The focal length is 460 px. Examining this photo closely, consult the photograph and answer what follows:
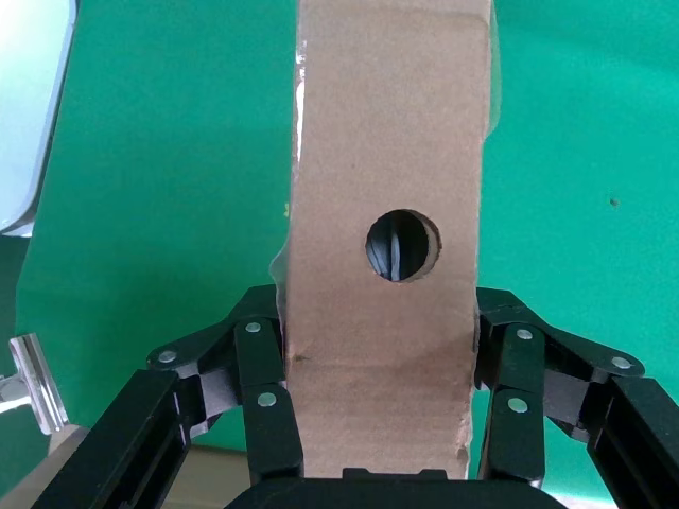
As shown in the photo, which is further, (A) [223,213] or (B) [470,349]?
(A) [223,213]

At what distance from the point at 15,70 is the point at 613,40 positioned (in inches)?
18.69

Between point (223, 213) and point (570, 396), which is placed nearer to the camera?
point (570, 396)

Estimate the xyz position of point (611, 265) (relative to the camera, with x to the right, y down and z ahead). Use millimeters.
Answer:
(217, 9, 365)

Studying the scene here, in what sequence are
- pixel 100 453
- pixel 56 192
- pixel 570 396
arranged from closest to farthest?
pixel 100 453 → pixel 570 396 → pixel 56 192

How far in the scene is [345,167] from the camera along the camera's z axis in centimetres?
11.6

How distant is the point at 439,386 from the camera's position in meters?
0.121

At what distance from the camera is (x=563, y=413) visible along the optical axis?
113mm

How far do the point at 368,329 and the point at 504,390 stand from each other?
37 millimetres

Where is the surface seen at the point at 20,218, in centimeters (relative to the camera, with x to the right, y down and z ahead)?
(-25.3, -2.8, 36.7)

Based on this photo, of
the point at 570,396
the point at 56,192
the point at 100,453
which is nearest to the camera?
the point at 100,453

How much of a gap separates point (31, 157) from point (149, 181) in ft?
0.322

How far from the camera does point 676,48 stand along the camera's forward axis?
1.205ft

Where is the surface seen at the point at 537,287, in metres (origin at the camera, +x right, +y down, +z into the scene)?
(0.156, 0.026, 0.362)

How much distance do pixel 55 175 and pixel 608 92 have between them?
1.436 ft

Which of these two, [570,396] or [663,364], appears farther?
[663,364]

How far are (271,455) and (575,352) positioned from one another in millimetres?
76

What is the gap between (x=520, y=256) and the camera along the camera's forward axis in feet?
1.189

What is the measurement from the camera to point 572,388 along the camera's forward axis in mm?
110

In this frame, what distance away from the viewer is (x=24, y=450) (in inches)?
15.17

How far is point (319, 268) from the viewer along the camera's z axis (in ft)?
0.384

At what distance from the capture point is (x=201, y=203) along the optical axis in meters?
0.359

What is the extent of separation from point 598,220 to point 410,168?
0.311 m
